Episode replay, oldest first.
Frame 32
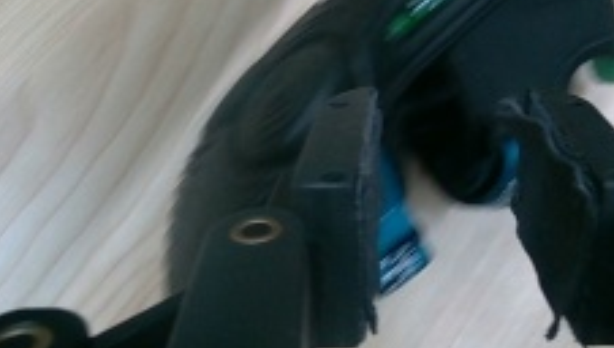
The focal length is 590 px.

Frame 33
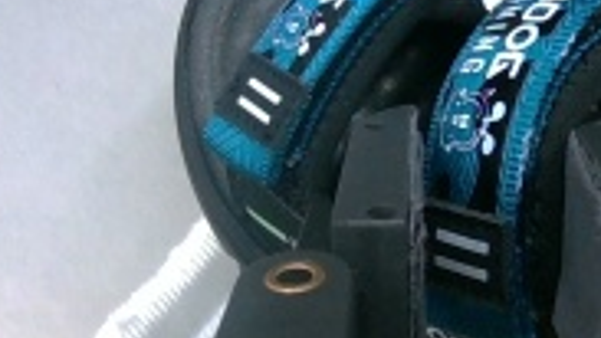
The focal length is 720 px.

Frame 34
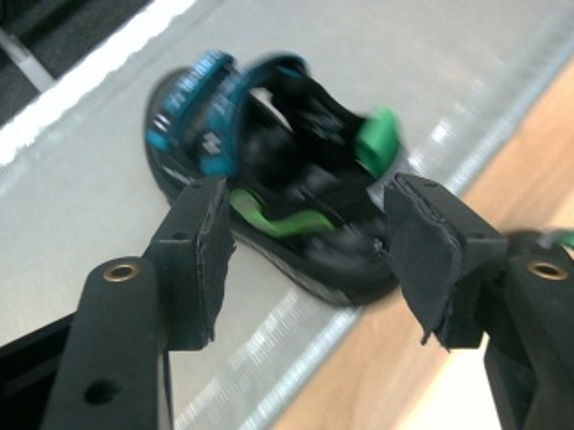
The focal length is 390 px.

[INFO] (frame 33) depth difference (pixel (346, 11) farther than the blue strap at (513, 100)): 1.1 in
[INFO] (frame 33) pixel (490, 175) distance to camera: 3.9 in
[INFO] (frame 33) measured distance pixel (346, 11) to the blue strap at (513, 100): 1.6 in
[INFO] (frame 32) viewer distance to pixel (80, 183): 8.6 in
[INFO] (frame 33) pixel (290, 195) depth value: 5.3 in
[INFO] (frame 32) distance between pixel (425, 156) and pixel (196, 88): 3.4 in
